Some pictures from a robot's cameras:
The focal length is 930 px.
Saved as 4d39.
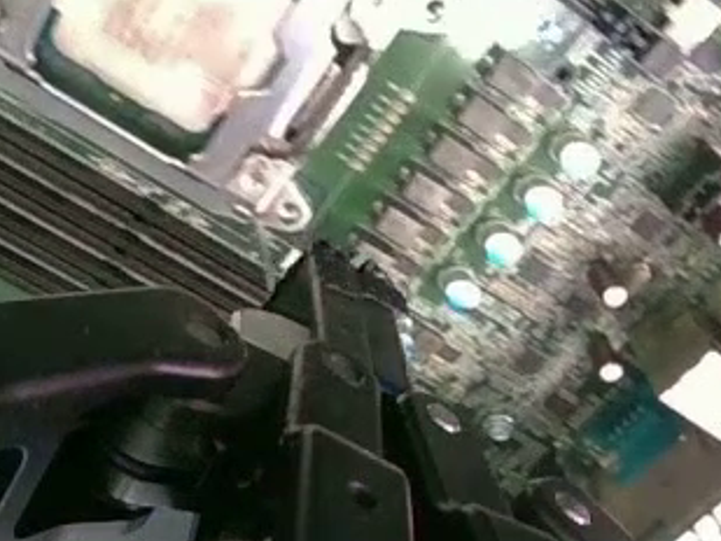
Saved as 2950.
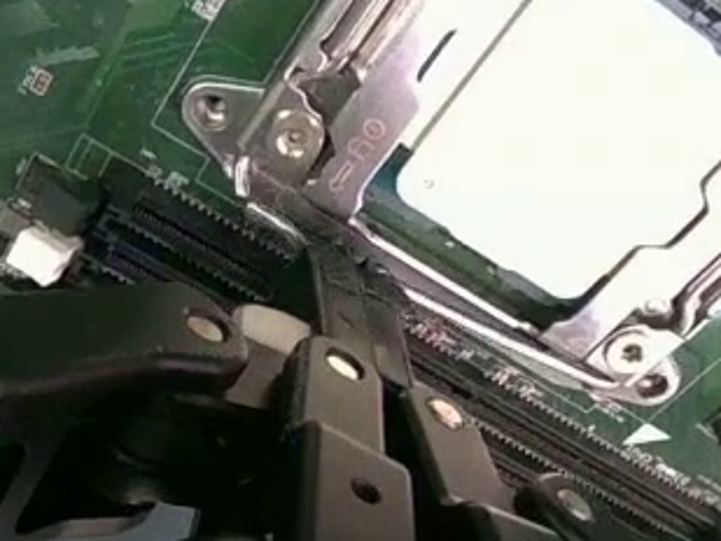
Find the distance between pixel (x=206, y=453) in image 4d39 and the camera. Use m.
0.109 m.
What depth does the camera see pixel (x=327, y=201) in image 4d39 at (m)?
0.222 m.
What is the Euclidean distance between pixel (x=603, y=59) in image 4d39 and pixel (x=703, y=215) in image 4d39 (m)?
0.043 m.
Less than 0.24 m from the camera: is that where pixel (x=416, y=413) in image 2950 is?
Yes.
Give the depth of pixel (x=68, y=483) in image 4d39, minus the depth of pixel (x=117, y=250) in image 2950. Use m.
-0.050 m.
